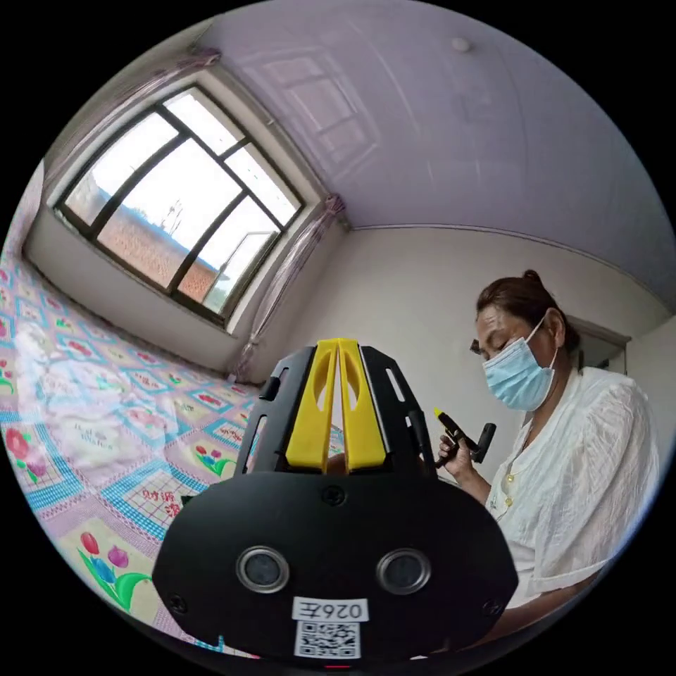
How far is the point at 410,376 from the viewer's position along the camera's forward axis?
5.115ft

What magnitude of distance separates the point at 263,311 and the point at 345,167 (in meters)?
1.879

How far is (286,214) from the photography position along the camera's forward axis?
7.407ft

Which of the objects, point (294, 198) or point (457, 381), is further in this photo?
point (294, 198)

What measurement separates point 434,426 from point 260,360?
182.3 centimetres

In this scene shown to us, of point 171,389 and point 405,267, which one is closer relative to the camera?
point 171,389

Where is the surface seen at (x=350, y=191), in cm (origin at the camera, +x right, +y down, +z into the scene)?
(9.6, -187.3, 204.0)

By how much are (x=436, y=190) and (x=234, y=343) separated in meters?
2.672

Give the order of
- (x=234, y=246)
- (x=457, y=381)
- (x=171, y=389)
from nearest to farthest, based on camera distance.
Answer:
(x=171, y=389), (x=457, y=381), (x=234, y=246)

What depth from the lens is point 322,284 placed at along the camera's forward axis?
241.4 centimetres

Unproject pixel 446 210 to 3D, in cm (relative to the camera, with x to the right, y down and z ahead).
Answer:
(115.8, -149.1, 174.7)

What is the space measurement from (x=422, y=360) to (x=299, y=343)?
1297 millimetres

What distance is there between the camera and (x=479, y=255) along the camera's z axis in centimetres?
166.3

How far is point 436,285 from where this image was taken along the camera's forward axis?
1755mm

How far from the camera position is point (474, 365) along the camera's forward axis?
4.494 ft

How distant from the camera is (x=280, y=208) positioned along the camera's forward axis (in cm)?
216.3

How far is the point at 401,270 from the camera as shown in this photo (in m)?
2.000

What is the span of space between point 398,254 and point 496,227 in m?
1.222

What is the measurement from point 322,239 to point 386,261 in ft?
2.763

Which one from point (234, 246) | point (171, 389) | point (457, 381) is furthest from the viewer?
point (234, 246)

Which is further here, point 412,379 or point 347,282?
point 347,282

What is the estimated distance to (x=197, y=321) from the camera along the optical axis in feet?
5.116

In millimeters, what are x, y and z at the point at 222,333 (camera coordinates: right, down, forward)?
(-1198, -104, 1787)
